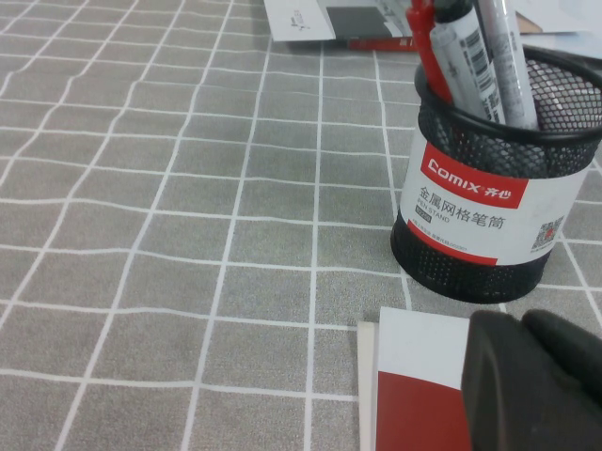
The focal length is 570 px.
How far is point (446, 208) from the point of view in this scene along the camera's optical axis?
0.890 feet

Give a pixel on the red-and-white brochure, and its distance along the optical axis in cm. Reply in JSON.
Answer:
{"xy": [414, 385], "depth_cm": 25.1}

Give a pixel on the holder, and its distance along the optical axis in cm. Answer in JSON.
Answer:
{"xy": [489, 216], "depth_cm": 26.3}

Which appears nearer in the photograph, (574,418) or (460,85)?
(574,418)

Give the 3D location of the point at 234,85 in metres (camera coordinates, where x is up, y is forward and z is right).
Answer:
(0.120, 0.472, -0.056)

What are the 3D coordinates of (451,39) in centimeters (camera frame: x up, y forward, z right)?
(7.6, 23.0, 5.9)

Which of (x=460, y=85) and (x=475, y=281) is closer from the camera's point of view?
(x=460, y=85)

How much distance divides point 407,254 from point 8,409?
201mm

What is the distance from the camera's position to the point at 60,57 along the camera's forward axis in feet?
1.645

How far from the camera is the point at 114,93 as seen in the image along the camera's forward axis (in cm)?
45.5

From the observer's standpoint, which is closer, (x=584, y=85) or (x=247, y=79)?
(x=584, y=85)

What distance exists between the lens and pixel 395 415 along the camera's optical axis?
24.0 cm

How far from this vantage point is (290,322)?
11.11 inches

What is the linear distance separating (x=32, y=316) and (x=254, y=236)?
4.77 inches

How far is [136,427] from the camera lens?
236mm

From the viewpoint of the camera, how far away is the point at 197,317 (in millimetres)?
282

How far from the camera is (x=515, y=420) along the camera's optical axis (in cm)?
7.1

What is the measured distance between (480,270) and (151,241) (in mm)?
178
